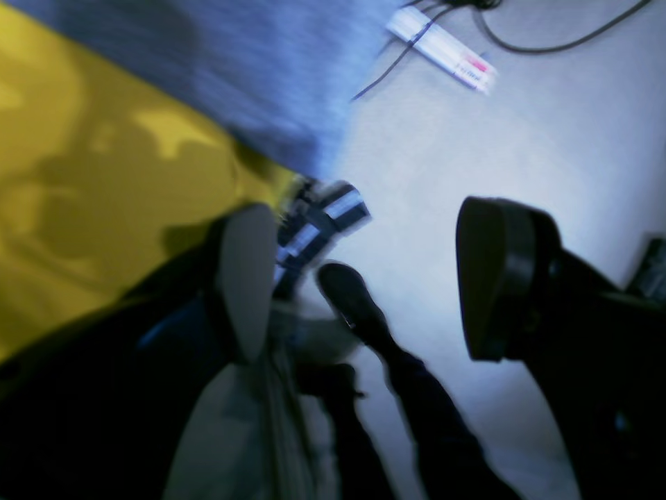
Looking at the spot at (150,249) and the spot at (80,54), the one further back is the spot at (150,249).
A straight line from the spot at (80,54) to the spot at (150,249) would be 89 millimetres long.
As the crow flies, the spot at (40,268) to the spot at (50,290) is 13 millimetres.
